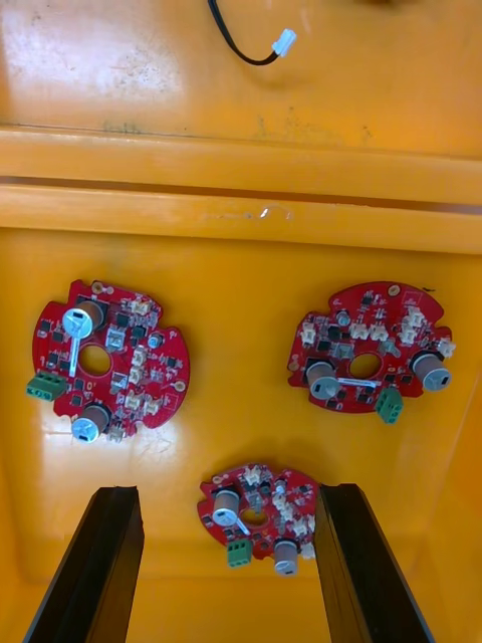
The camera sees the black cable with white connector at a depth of 0.173m.
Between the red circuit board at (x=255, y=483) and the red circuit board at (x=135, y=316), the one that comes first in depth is the red circuit board at (x=135, y=316).
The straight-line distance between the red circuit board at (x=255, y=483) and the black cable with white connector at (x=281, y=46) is 0.243m.
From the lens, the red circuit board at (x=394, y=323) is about 0.218m away.
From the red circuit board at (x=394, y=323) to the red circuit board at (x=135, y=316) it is 0.142m.
